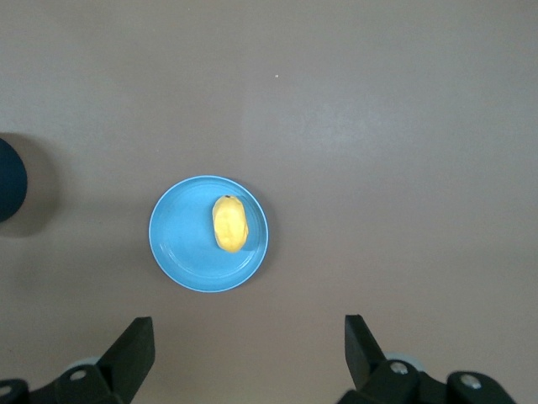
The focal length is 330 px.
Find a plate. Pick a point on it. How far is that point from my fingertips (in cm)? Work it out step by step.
Where the fingertips would meet: pixel (249, 321), depth ≈ 16.4 cm
Plate: pixel (186, 250), depth ≈ 56.1 cm
Ahead = object depth - fingertip depth = 56.1 - 16.4 = 39.7 cm
Right of the fingertips ≈ -13.5 cm
Down from the fingertips ≈ 2.1 cm
Total distance = √(ahead² + right² + down²) = √(39.7² + (-13.5)² + 2.1²) = 42.0 cm
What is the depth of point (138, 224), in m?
0.559
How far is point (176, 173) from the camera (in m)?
0.547
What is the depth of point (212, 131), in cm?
53.7
